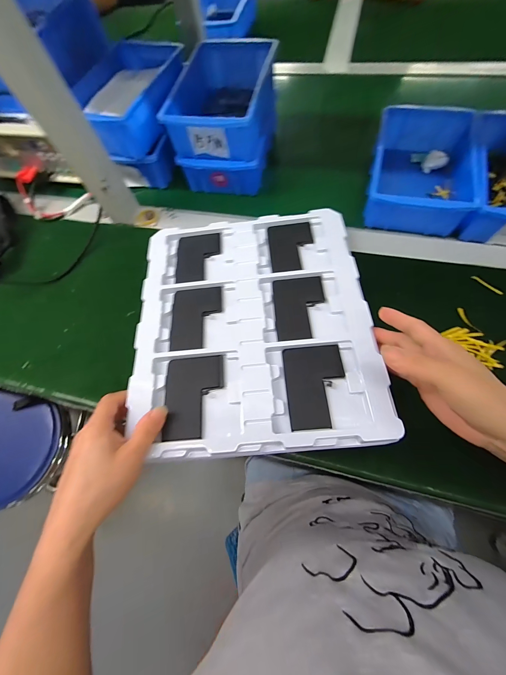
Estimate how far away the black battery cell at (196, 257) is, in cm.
39.6
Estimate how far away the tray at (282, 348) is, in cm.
33.8
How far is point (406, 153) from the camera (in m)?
0.382
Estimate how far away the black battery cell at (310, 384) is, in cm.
29.5
